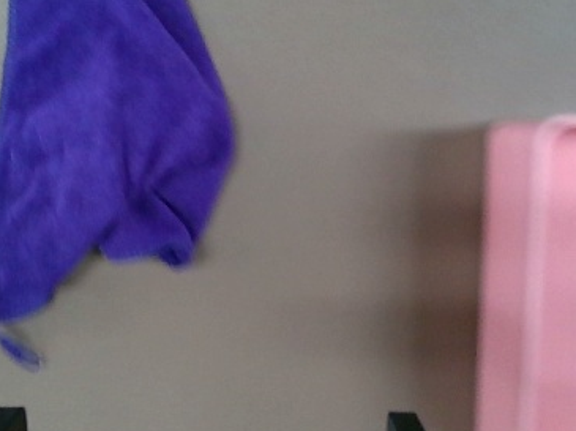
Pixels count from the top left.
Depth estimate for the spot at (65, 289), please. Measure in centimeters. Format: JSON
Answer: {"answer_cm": 43.4}
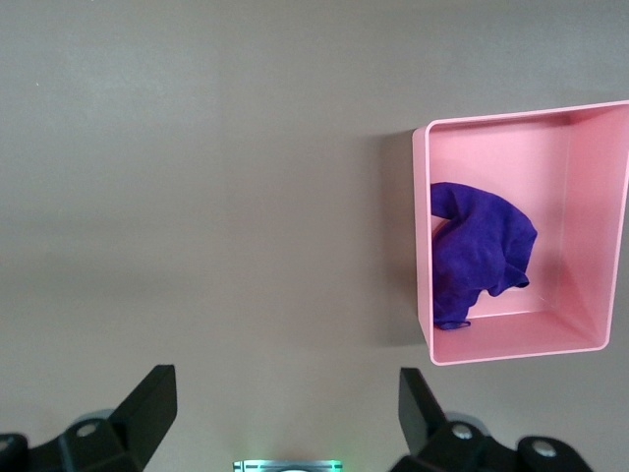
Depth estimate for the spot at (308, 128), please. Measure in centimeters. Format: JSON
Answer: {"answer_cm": 52.4}
